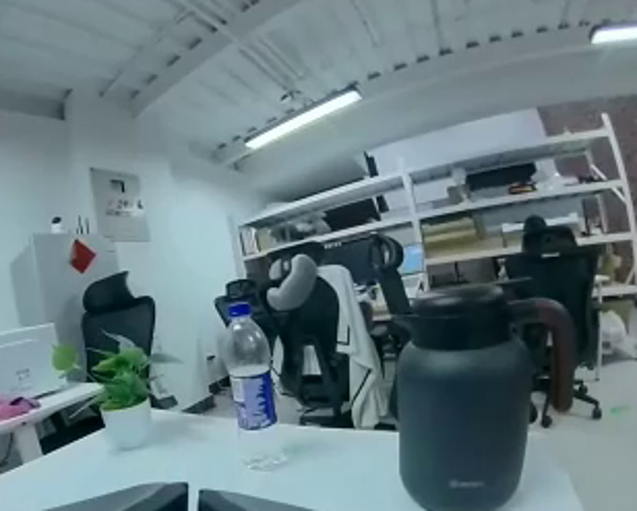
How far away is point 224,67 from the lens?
239.8cm

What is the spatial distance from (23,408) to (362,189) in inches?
125.69

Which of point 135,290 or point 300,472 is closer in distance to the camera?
point 300,472

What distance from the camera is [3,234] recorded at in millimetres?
1327

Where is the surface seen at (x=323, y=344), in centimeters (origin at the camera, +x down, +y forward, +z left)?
(41.9, 149.4, -3.7)

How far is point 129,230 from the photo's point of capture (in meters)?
2.13

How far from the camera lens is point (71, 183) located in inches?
72.61

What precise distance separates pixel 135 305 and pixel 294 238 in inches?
107.55

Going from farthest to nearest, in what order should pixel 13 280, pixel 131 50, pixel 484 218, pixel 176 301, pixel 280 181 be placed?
pixel 280 181, pixel 484 218, pixel 176 301, pixel 131 50, pixel 13 280

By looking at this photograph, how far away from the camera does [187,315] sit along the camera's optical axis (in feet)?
8.32

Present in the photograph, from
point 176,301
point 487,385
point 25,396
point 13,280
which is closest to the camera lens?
point 487,385

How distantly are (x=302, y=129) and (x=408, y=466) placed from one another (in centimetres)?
380.7

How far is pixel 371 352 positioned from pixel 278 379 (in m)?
0.60

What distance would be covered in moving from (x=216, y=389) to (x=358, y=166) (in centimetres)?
332.6

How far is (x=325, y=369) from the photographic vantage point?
146.3cm

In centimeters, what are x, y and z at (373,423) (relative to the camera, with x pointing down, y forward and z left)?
(76.1, 138.7, -29.8)

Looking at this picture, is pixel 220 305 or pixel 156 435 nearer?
pixel 156 435

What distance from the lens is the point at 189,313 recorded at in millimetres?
2573

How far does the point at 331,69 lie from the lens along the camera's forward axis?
2.82m

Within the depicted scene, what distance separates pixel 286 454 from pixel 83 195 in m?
2.27

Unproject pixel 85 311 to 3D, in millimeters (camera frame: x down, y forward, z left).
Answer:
(236, 1251, 1143)

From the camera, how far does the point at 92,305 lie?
3.998 feet
